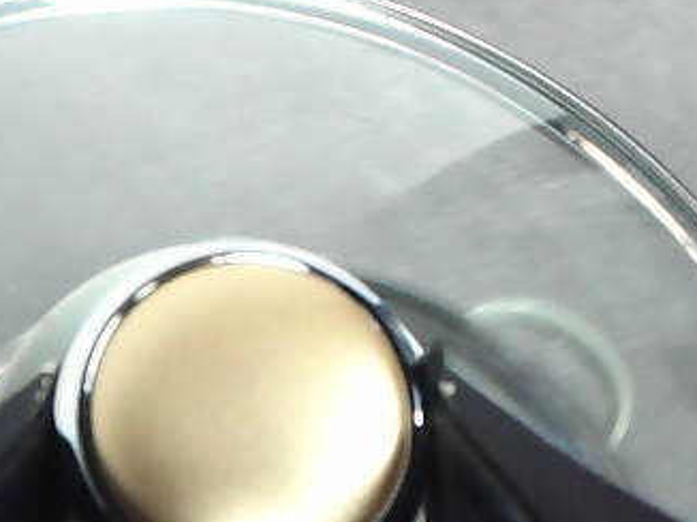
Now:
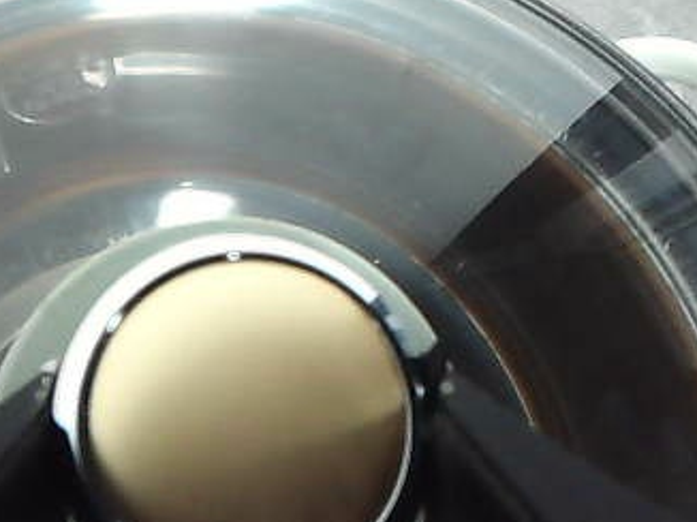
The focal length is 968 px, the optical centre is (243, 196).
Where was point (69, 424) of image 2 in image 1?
moved
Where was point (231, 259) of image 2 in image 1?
moved
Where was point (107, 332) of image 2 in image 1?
moved
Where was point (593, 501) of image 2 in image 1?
on the gripper
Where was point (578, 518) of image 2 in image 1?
on the gripper
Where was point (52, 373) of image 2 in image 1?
on the gripper
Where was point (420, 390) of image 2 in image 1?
on the gripper
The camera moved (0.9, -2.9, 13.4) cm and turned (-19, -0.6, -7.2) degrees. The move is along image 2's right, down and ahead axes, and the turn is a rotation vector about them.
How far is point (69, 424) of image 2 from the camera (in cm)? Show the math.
Match in image 1: it moved, so can't triangulate
Depth by eye ≈ 11.4 cm
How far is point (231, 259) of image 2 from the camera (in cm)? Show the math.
Match in image 1: it moved, so can't triangulate
Depth by eye ≈ 11.9 cm
